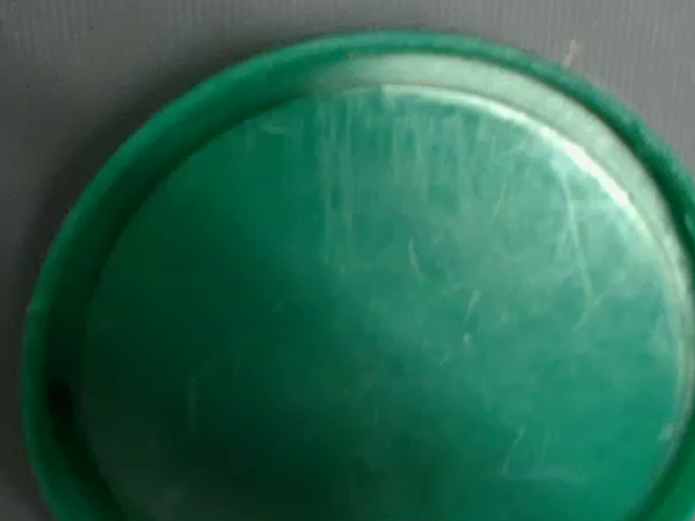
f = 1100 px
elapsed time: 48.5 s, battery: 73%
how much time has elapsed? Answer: 48.5 s have elapsed.
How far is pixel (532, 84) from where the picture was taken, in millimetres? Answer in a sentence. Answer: The distance from the camera to pixel (532, 84) is 128 millimeters.
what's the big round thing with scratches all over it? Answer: it looks like a plastic lid or a shallow round tray with a raised rim.
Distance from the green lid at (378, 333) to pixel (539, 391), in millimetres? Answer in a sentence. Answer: The distance of pixel (539, 391) from the green lid at (378, 333) is about 23 millimeters.
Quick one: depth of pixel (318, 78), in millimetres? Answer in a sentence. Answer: From where the picture was taken, pixel (318, 78) is about 125 millimeters away.
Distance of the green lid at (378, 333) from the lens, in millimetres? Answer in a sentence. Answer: The green lid at (378, 333) is at a depth of 136 millimeters.
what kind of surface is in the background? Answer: a plain grey surface
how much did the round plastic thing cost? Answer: can't tell from the photo
